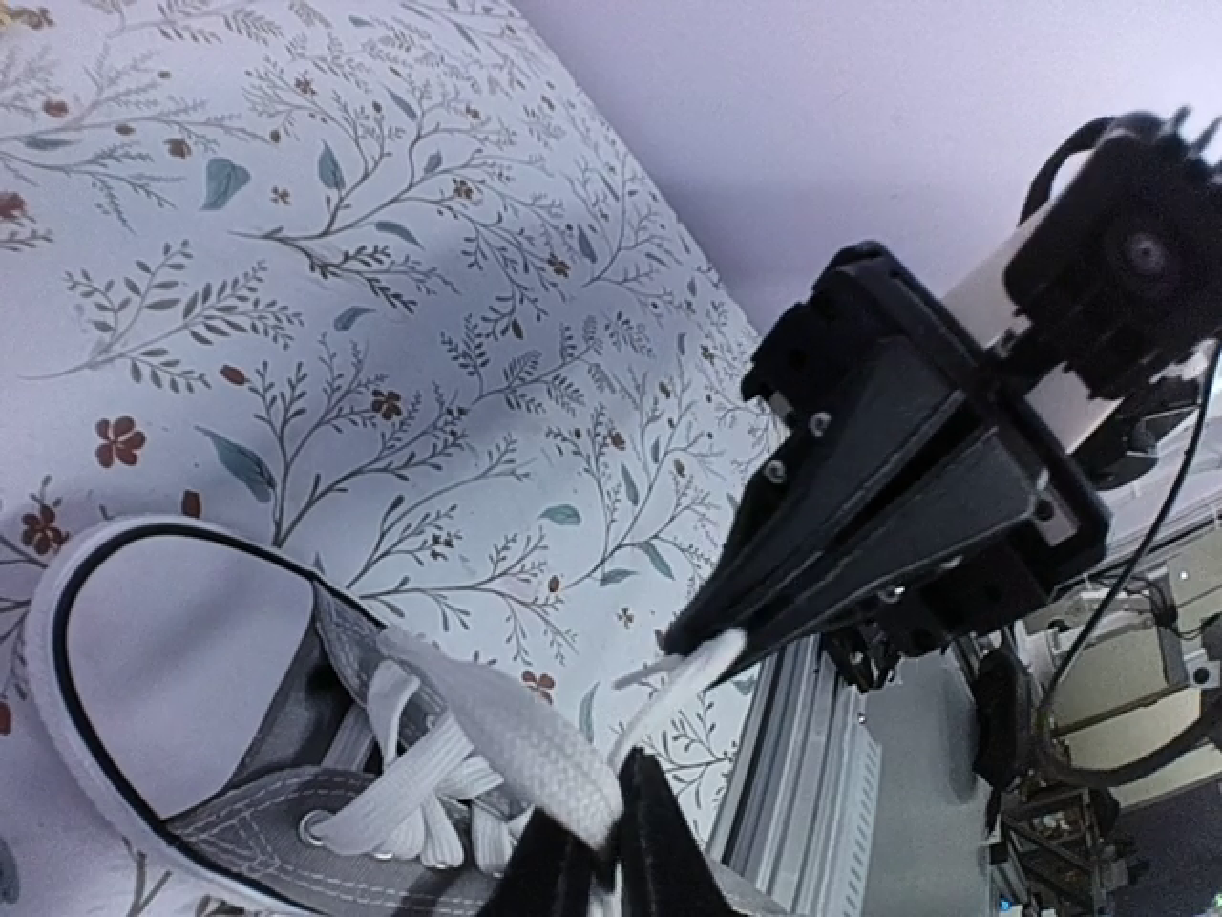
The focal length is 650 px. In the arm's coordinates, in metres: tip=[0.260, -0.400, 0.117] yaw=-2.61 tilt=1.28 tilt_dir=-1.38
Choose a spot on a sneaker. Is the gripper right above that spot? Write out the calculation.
Sneaker: pixel (277, 744)
Where the gripper would land: (428, 799)
Offset right in the image ~ -0.029 m
Offset up in the image ~ 0.006 m
Image right, in the arm's axes = (cos(yaw), sin(yaw)) = (cos(-2.61), sin(-2.61)) = (-0.862, -0.507)
Image up, in the arm's axes = (-sin(yaw), cos(yaw)) = (0.507, -0.862)
Move = offset right * image right + offset up * image up = -0.029 * (-0.862, -0.507) + 0.006 * (0.507, -0.862) = (0.028, 0.010) m
New position = tip + move = (0.260, -0.400) + (0.028, 0.010) = (0.288, -0.390) m
Length of the move = sqrt(0.028**2 + 0.010**2) = 0.030 m
Lined up (within 0.02 m)? 0.030 >= 0.02, so no
